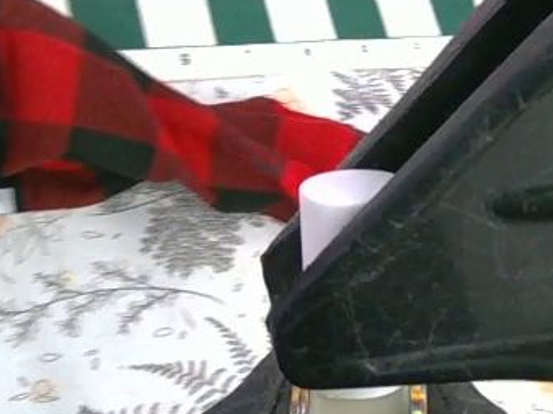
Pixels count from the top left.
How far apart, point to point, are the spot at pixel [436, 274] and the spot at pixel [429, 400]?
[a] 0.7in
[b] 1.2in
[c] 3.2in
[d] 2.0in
[b] 1.2in
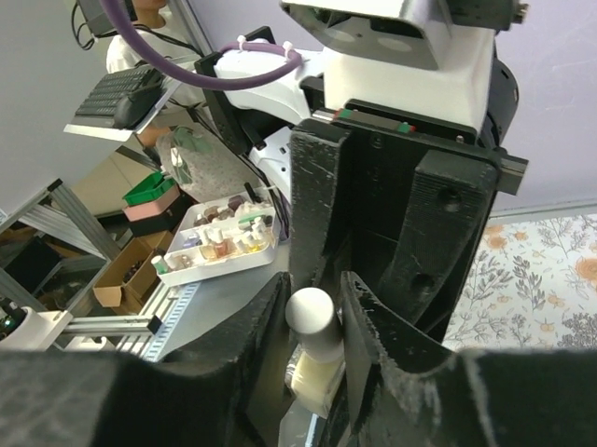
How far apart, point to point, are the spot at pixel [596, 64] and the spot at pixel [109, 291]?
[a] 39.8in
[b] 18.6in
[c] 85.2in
[c] 85.2in
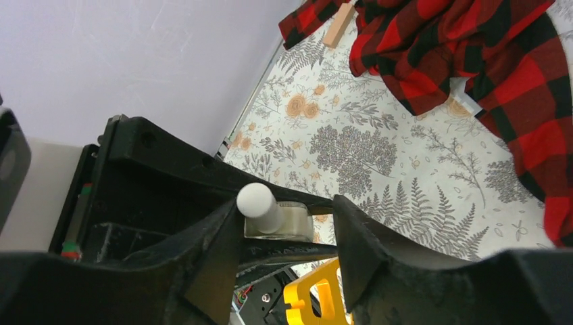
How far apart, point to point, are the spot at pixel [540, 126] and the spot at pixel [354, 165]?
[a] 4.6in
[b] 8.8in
[b] 8.8in
